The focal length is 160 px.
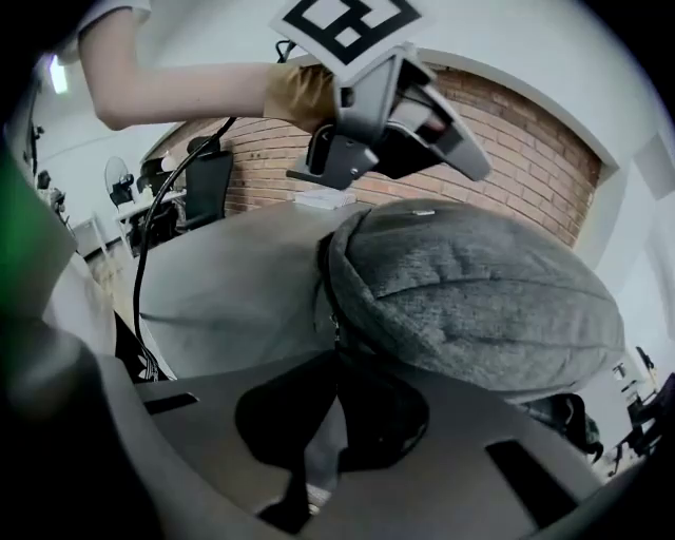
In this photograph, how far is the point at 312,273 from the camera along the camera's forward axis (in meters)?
0.228

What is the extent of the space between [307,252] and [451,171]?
68.5 cm

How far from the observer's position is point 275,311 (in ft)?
0.541

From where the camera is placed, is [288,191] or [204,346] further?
[288,191]

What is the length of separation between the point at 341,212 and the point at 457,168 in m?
0.454

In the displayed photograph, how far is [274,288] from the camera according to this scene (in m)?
0.193

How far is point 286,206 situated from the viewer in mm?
525

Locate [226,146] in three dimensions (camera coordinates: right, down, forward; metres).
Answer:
(-0.769, -0.864, 0.793)

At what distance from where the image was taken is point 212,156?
25.23 inches

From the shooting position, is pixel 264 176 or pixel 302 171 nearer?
pixel 302 171

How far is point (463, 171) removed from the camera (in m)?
0.096

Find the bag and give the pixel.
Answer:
[474,296]

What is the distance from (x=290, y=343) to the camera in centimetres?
13.8

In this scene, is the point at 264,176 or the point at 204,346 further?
the point at 264,176

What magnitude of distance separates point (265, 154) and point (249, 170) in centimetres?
16.5

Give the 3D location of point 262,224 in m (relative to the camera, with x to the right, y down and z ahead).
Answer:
(-0.187, -0.117, 0.363)

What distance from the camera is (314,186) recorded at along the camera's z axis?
2.473 feet

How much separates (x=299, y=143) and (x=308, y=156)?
79.0cm
